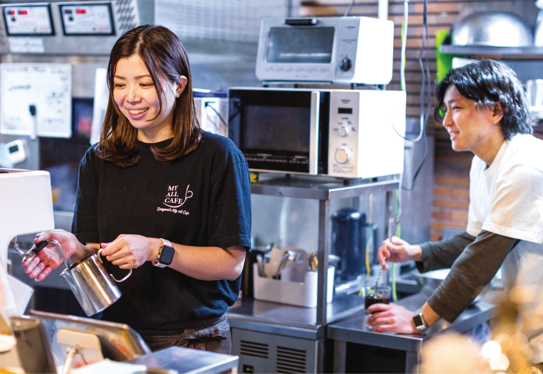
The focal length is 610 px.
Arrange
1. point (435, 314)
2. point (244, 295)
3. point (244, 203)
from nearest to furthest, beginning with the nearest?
point (244, 203), point (435, 314), point (244, 295)

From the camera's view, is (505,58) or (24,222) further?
(505,58)

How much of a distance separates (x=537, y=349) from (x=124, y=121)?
4.81ft

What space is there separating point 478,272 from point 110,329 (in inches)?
56.0

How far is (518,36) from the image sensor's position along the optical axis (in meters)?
3.13

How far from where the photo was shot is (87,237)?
165 cm

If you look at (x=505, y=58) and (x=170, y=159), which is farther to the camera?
(x=505, y=58)

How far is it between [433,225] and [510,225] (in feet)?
6.24

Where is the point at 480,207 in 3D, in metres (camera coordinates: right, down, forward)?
(0.81, 0.08, 2.36)

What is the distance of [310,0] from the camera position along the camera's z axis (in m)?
4.02

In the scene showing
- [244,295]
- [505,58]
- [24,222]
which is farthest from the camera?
[505,58]

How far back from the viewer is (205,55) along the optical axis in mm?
3172

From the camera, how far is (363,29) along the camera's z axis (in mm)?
2545

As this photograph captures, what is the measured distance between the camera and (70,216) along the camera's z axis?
10.9ft

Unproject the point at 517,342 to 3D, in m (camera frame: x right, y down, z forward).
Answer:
(0.62, 0.39, 1.55)

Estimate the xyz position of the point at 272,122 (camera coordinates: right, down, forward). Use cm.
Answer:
(1, -27, 255)

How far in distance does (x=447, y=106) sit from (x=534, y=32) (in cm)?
145

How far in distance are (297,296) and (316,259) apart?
0.18 m

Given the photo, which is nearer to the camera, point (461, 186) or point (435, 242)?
point (435, 242)

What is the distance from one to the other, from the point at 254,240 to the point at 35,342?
86.8 inches

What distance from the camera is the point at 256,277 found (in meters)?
2.71

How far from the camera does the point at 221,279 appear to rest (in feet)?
5.23

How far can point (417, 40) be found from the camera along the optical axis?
3.87m
